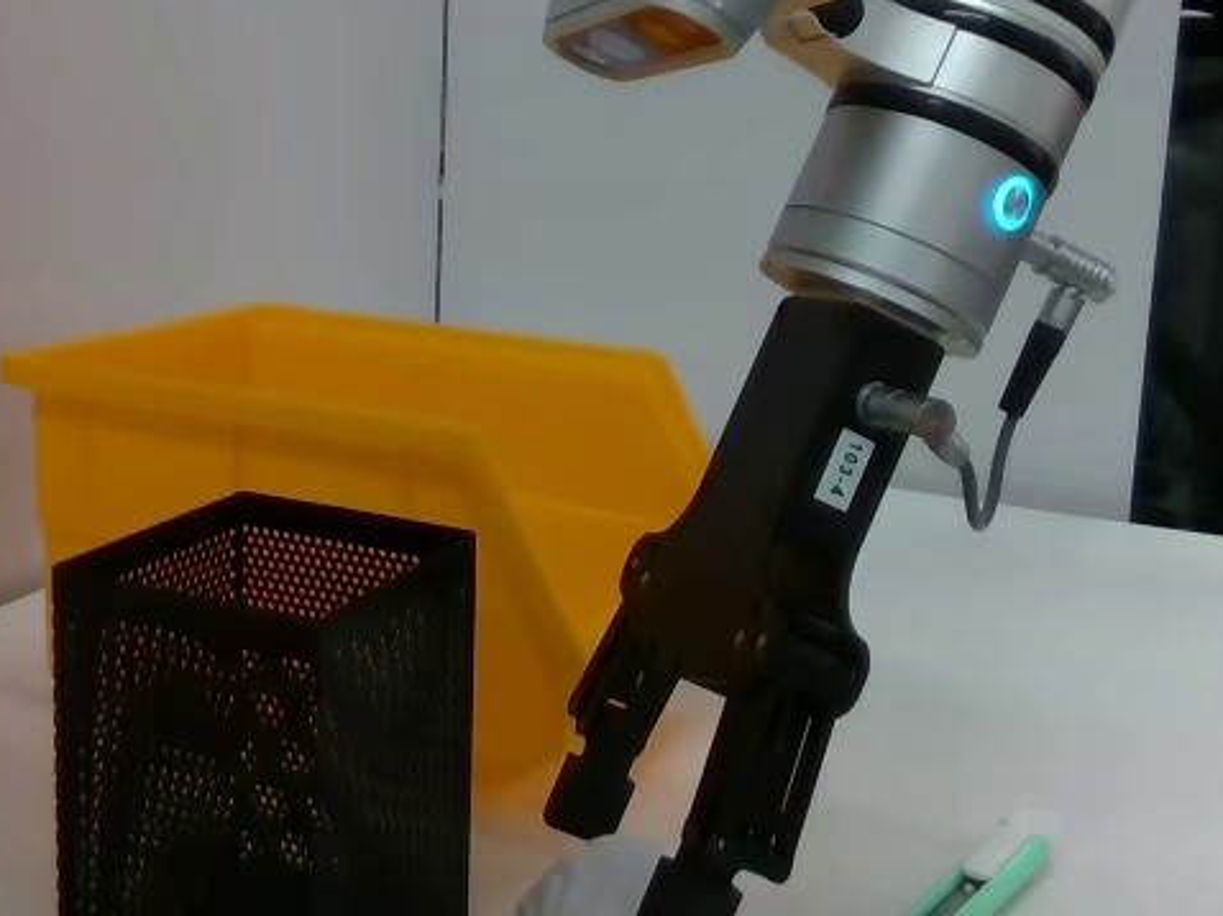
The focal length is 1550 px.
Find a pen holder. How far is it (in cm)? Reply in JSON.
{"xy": [267, 653], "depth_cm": 31.9}
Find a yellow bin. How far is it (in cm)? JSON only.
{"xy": [556, 449], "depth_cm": 56.4}
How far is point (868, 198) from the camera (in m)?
0.34
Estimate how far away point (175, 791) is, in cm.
33.4
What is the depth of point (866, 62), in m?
0.35
